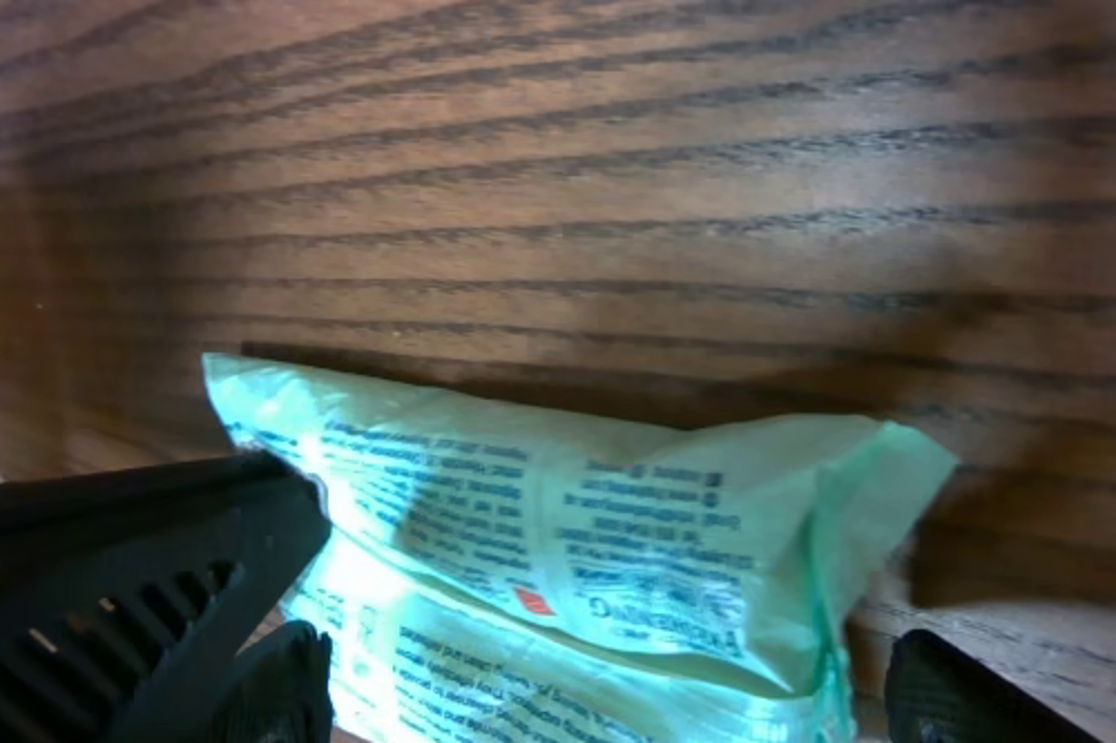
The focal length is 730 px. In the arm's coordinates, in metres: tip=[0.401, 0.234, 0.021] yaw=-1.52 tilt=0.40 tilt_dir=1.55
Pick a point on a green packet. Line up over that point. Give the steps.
Green packet: at (581, 587)
Spot straight below the gripper: (625, 664)
Gap right in the picture ≈ -0.004 m
Gap up in the picture ≈ 0.012 m
Picture right, in the arm's axes = (cos(yaw), sin(yaw)) = (cos(-1.52), sin(-1.52)) = (0.051, -0.999)
Picture up, in the arm's axes = (-sin(yaw), cos(yaw)) = (0.999, 0.051)
Move = gap right × picture right + gap up × picture up = -0.004 × (0.051, -0.999) + 0.012 × (0.999, 0.051) = (0.012, 0.005) m
Goal = tip + move = (0.401, 0.234) + (0.012, 0.005) = (0.413, 0.239) m
Length of the move = √(0.012² + 0.005²) = 0.013 m
Lined up before moving (within 0.02 m)? 0.013 < 0.02, so yes
